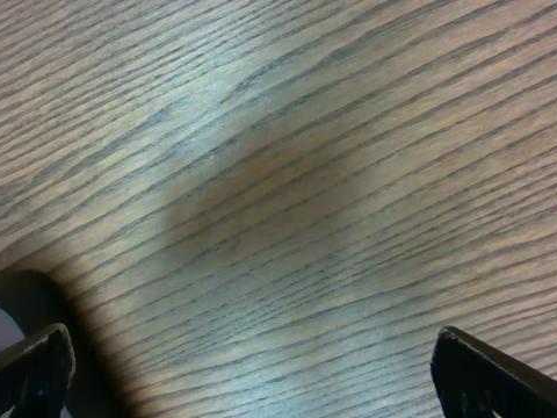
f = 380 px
the surface at [362, 279] depth estimate (cm)	19.1
the surface at [210, 31] depth estimate (cm)	16.2
the surface at [237, 122] depth estimate (cm)	17.1
the surface at [338, 85] depth estimate (cm)	17.0
